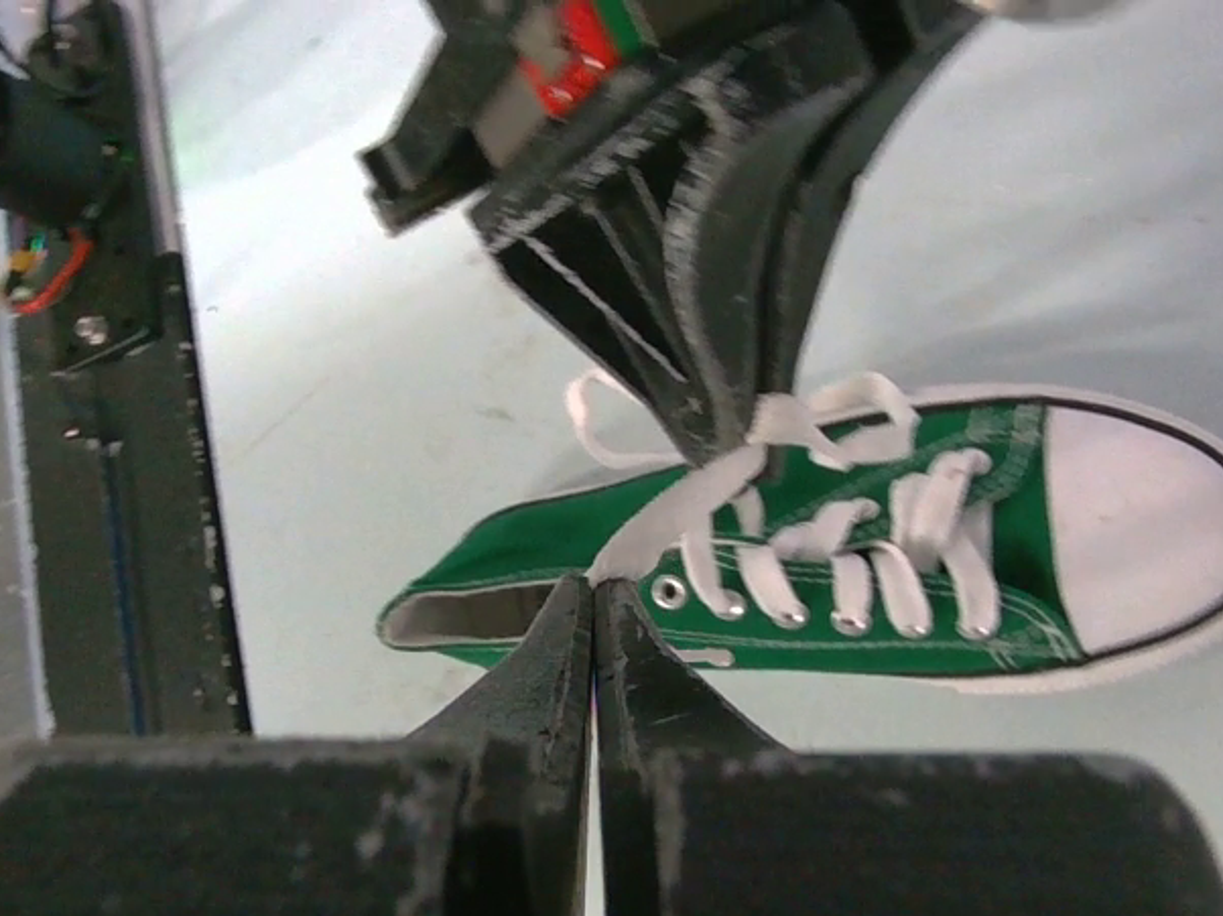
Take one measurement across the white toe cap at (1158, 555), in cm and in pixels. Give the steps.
True size: about 5.9 cm
Edges: (1144, 423), (1168, 637)
Apparent size = sqrt((1168 - 1144)^2 + (637 - 423)^2) = 215 px
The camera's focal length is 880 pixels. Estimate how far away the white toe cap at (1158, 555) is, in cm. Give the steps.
Depth = focal length * true size / apparent size = 880 * 5.9 / 215 = 24.1 cm
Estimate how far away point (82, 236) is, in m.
0.45
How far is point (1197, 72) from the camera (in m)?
0.27
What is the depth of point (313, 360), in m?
0.40
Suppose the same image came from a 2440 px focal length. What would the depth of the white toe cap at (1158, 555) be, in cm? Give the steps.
Depth = focal length * true size / apparent size = 2440 * 5.9 / 215 = 67.0 cm
